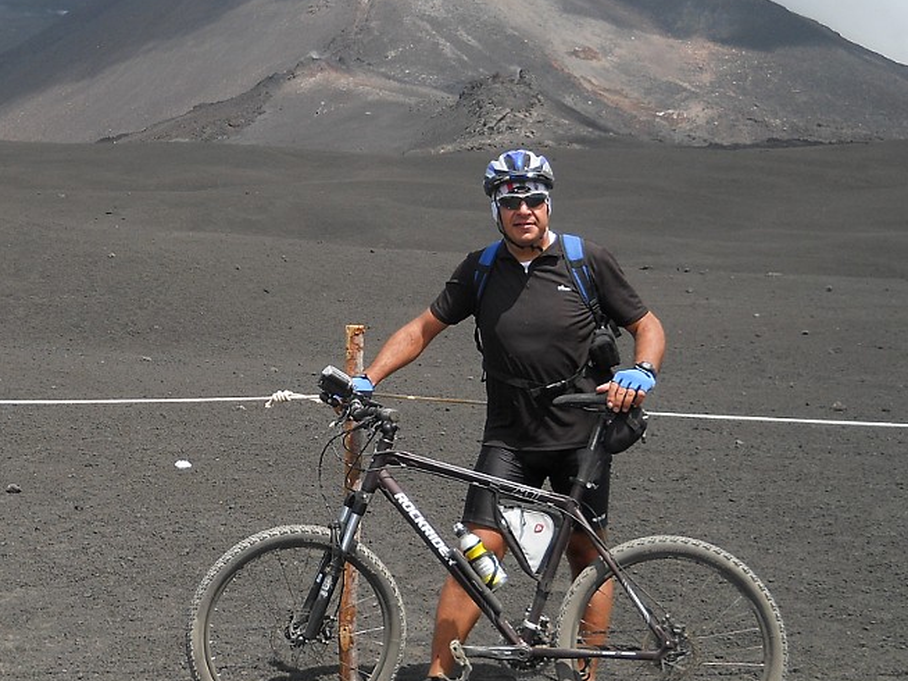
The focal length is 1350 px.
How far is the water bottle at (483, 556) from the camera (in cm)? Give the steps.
Endpoints: (455, 524), (504, 584)
Physical size ≈ 23.3 cm
Apparent size = √((504 − 455)² + (584 − 524)²) = 77 px
Distance from the camera = focal length × physical size / apparent size = 1350 × 23.3 / 77 = 408.5 cm
